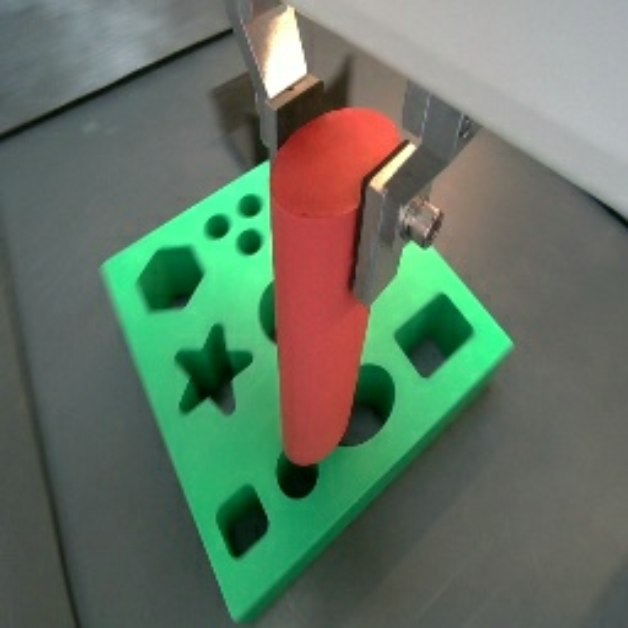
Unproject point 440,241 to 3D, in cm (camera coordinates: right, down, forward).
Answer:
(13.3, -5.6, 38.3)

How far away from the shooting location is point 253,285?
0.997ft

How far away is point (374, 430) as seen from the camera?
302 millimetres

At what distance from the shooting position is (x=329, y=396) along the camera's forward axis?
179mm

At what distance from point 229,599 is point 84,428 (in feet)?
0.574

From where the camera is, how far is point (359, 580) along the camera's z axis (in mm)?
263

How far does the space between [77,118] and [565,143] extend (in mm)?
553

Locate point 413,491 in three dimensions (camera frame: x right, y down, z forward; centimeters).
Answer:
(8.0, 9.8, 28.6)

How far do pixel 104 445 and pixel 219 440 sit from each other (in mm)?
117

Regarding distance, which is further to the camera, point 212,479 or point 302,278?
point 212,479

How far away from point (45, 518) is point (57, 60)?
442mm

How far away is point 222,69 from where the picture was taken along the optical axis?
51.1 cm

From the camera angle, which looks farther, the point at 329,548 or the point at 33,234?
the point at 33,234

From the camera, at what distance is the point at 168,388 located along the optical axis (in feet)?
0.883

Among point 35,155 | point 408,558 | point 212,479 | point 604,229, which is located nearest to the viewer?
point 212,479

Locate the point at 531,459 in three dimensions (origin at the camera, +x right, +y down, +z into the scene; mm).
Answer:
(173, 83, 294)

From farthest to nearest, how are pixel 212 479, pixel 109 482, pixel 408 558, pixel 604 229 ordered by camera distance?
pixel 604 229 → pixel 109 482 → pixel 408 558 → pixel 212 479

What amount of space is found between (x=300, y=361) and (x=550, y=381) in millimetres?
262

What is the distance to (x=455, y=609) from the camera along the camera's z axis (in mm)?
254

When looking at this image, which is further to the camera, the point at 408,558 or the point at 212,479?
the point at 408,558

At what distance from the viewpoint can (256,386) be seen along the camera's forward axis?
10.58 inches

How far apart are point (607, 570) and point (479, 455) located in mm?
95

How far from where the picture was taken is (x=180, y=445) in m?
0.253
